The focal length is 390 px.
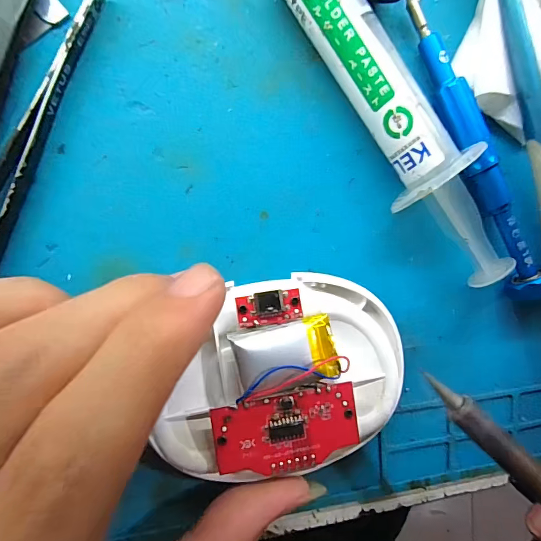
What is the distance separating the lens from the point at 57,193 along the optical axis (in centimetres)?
12.0

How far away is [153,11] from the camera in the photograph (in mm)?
122

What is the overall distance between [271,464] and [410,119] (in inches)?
4.25

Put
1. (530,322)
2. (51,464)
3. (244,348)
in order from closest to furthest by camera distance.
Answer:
(51,464) → (244,348) → (530,322)

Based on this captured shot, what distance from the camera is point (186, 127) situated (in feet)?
0.405

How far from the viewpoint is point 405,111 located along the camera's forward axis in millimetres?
110

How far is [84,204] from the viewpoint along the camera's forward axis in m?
0.122

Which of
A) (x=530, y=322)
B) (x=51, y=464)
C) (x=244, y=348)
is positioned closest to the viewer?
(x=51, y=464)

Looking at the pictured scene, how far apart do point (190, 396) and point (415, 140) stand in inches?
3.97

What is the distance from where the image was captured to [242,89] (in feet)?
0.412

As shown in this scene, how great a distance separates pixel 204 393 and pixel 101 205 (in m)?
0.064

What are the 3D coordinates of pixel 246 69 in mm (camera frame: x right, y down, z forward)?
(-6, -60, 125)

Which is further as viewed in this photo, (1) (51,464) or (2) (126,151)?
(2) (126,151)

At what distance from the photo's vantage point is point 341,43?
0.111m

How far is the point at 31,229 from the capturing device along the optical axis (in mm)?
119

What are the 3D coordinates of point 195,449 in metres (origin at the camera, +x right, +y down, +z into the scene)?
(-0.022, 0.054, 0.115)

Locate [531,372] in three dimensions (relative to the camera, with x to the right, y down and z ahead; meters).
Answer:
(0.104, 0.041, 0.139)

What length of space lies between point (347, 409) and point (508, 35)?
127mm

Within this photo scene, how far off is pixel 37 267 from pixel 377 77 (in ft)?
0.360

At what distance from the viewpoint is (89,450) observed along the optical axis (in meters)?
0.066

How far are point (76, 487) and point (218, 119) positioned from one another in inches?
4.02

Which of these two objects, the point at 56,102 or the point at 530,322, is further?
the point at 530,322
